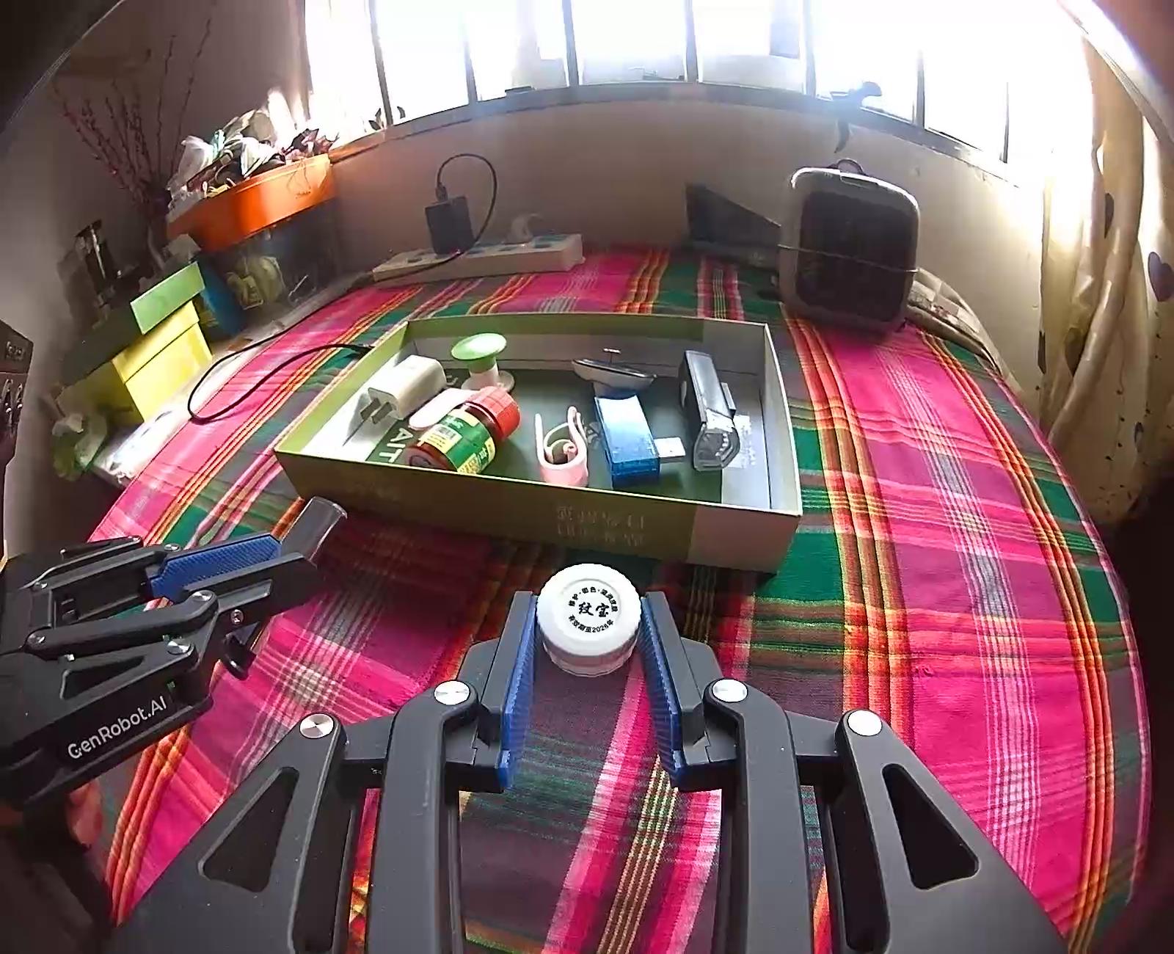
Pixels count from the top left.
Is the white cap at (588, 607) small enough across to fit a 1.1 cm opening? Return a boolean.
False
